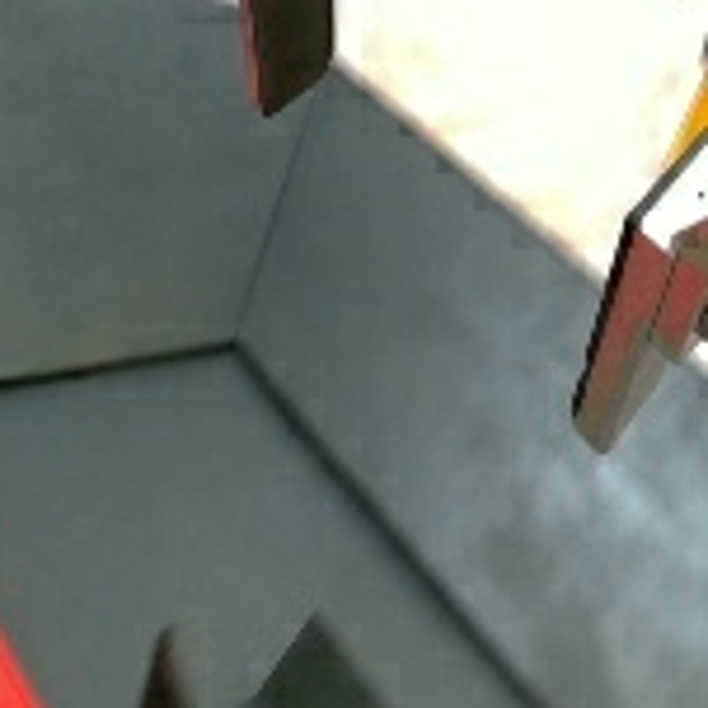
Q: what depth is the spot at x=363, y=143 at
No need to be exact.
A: about 61 cm
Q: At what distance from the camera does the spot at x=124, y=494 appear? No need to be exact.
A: about 42 cm
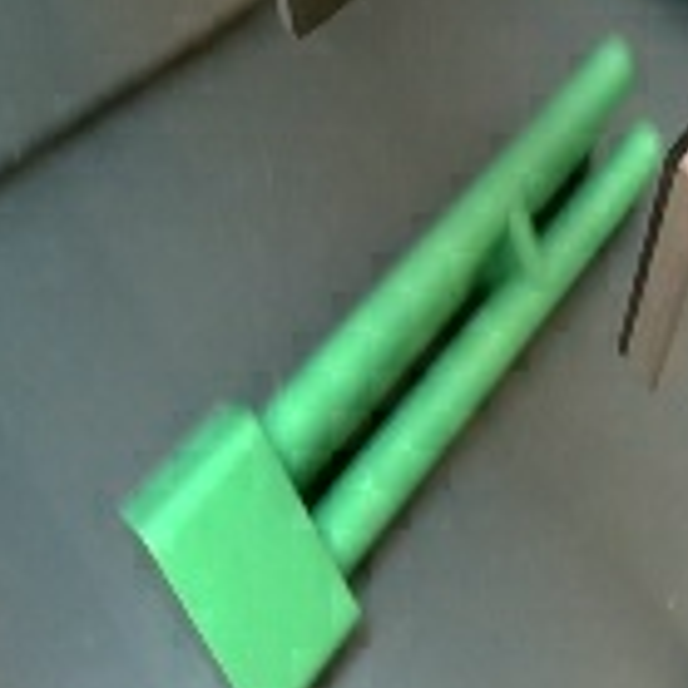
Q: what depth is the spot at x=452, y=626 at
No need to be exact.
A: about 17 cm
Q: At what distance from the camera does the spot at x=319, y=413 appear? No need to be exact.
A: about 16 cm
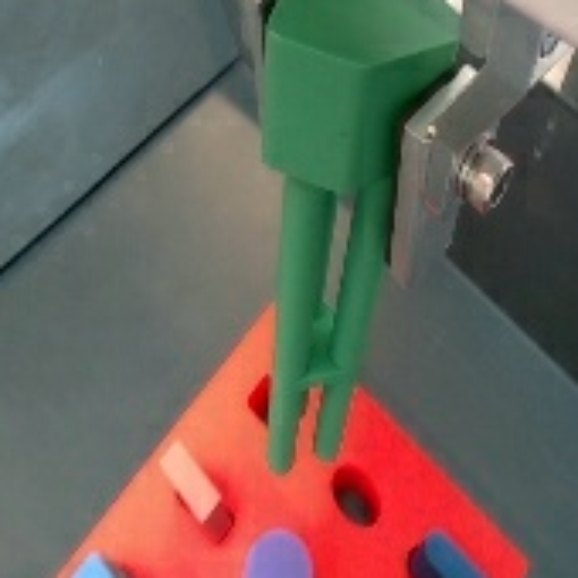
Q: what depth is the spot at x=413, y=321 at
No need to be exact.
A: about 46 cm
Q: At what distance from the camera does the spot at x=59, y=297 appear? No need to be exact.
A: about 49 cm
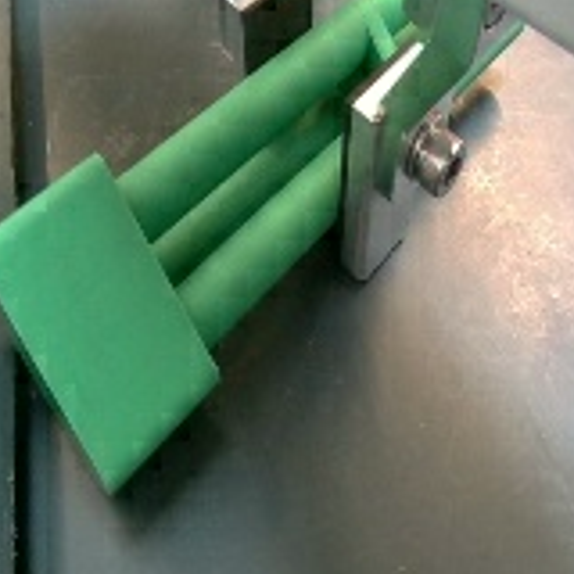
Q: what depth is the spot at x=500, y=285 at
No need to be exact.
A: about 14 cm
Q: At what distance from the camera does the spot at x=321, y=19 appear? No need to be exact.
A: about 19 cm
